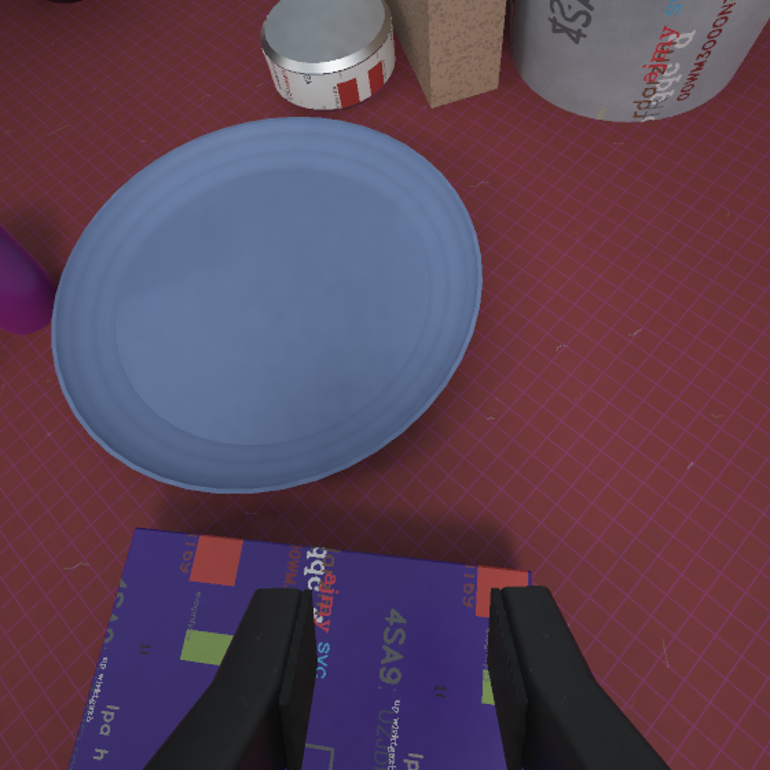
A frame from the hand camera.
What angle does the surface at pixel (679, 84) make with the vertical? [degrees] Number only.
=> 4
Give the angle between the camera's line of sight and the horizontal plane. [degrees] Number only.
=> 66
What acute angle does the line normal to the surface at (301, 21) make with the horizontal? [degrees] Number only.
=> 90
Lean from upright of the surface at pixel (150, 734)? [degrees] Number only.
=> 90
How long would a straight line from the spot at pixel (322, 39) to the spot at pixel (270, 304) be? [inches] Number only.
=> 6.9
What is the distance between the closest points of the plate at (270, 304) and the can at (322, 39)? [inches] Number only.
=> 0.8
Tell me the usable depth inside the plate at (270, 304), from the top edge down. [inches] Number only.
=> 0.6
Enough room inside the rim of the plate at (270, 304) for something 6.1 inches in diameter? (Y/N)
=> Y.
